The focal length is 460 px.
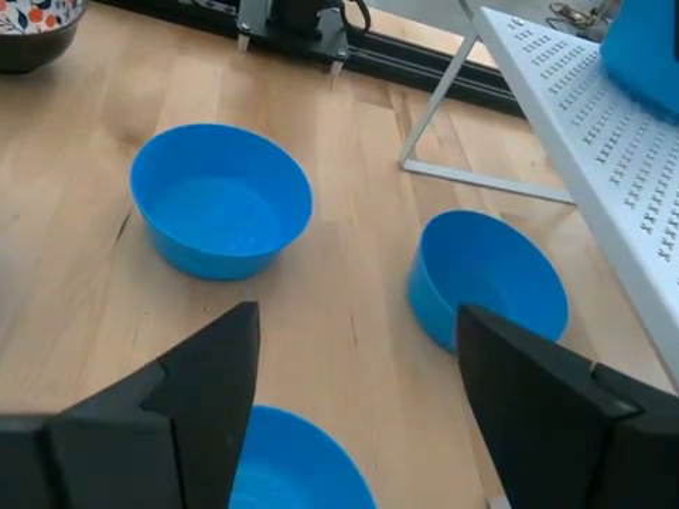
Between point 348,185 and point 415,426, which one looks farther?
point 348,185

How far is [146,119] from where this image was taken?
1.420 feet

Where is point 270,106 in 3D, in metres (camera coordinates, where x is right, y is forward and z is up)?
(-0.080, 0.522, 0.170)

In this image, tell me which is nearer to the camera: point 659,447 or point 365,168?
point 659,447

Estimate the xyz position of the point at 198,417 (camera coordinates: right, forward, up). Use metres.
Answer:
(-0.020, 0.064, -0.023)

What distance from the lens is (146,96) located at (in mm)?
458

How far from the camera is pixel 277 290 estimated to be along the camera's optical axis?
13.61 inches

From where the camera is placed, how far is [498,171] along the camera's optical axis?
598 mm

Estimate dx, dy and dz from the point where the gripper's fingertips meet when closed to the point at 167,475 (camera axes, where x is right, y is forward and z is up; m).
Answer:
(-0.026, -0.055, -0.008)

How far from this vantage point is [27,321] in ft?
0.855

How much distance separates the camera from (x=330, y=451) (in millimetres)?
227

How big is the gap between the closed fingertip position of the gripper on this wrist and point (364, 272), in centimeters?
28.4

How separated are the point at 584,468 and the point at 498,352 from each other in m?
0.025

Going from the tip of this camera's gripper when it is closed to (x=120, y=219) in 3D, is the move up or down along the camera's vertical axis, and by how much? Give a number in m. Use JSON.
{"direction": "up", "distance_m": 0.045}

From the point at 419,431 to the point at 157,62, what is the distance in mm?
469

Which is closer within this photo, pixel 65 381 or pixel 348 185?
pixel 65 381

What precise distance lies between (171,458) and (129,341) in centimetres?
24.8

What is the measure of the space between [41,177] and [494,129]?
1.913 ft

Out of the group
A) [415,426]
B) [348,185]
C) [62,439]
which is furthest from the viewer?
[348,185]

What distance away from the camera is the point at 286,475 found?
0.241 meters

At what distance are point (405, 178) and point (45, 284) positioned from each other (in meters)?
0.362

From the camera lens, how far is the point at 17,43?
0.368 m

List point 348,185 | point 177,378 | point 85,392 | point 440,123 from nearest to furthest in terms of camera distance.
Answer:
point 177,378 < point 85,392 < point 348,185 < point 440,123

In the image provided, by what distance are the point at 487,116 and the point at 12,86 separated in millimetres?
607

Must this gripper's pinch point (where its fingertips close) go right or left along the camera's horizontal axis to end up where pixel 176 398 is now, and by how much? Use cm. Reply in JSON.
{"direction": "left", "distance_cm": 2.7}

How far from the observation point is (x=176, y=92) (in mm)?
480

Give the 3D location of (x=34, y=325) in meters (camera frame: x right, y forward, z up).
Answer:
(-0.181, 0.260, -0.042)
